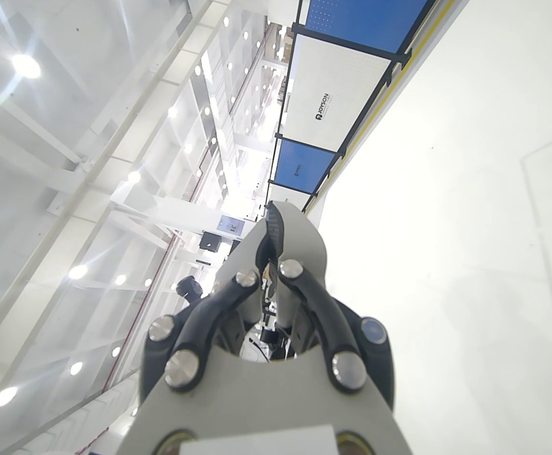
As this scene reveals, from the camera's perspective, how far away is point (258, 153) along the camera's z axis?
8988 millimetres

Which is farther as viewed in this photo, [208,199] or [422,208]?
[208,199]

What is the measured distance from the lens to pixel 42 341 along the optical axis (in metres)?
5.046

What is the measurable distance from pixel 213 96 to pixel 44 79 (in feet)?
15.265

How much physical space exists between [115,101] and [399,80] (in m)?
7.135

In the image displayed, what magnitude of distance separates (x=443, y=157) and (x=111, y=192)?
6892mm

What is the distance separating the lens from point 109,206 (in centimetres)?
542.3

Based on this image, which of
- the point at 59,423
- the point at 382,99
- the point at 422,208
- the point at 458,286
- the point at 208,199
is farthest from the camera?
the point at 208,199

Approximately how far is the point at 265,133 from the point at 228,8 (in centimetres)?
416.5

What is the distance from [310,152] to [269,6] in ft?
26.079

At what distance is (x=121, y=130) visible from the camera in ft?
19.198

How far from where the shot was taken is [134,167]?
5845 millimetres

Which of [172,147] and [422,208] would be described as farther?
[172,147]

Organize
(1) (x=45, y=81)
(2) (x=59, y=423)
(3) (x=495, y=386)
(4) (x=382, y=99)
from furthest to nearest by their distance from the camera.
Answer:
1. (2) (x=59, y=423)
2. (1) (x=45, y=81)
3. (4) (x=382, y=99)
4. (3) (x=495, y=386)

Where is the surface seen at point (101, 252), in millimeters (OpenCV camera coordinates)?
(-4799, 659, 5902)

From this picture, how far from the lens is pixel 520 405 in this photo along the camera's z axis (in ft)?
0.460

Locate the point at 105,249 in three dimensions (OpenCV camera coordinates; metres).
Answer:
(-4.750, 0.589, 6.010)

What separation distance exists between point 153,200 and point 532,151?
259.63 inches

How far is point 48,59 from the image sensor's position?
430.5cm

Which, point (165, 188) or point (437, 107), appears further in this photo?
point (165, 188)

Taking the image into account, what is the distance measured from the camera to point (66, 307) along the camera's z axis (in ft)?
17.670

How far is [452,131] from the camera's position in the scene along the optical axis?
270 mm

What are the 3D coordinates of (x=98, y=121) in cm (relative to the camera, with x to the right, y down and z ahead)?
(-471.4, -285.6, 559.0)
